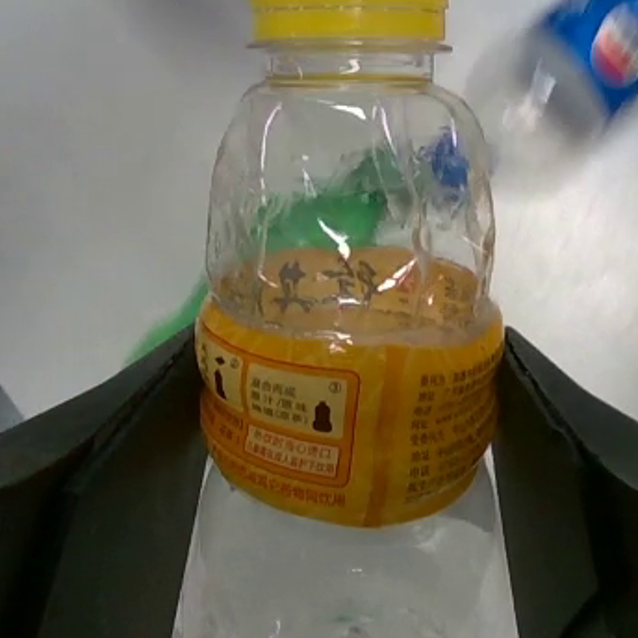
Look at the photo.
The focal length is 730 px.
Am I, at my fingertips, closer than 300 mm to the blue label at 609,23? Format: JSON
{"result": true}

